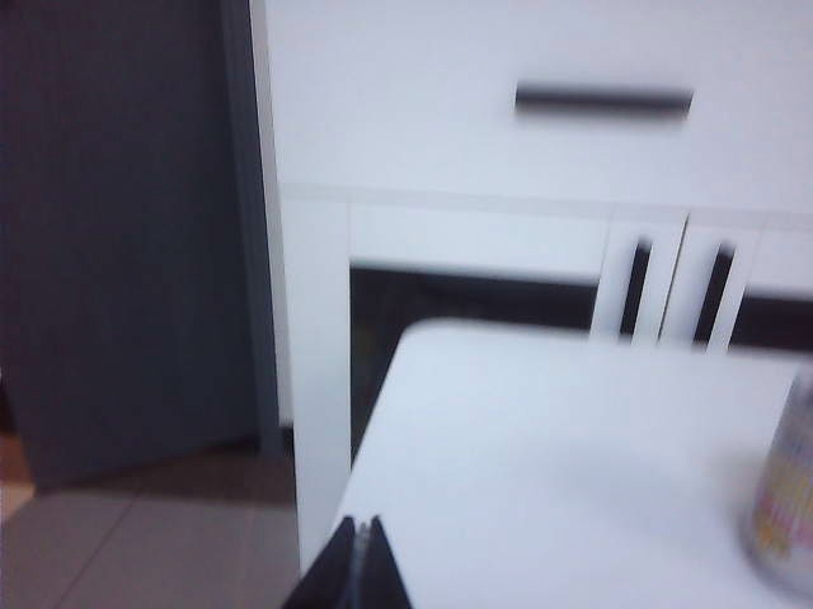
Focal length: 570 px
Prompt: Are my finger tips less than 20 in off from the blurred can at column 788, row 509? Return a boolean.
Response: True

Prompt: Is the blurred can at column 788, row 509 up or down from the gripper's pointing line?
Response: Down

